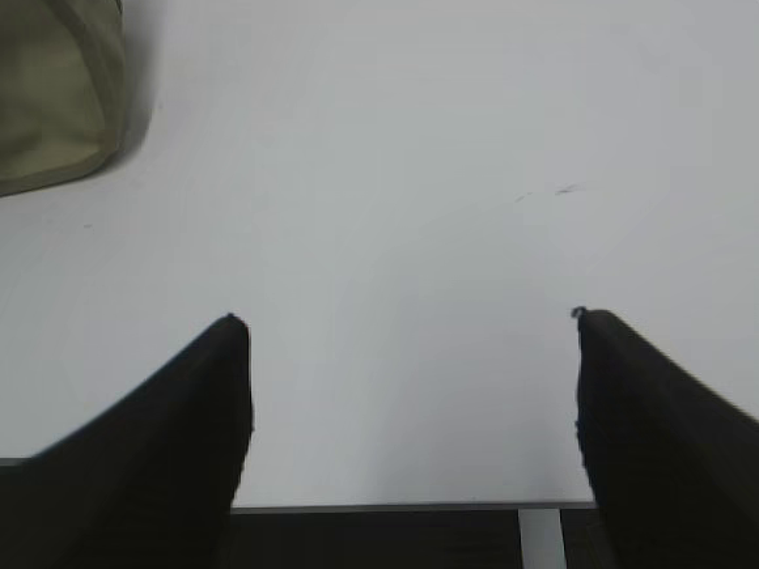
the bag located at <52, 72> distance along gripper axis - 11 inches
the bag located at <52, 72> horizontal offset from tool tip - Left by 8 inches
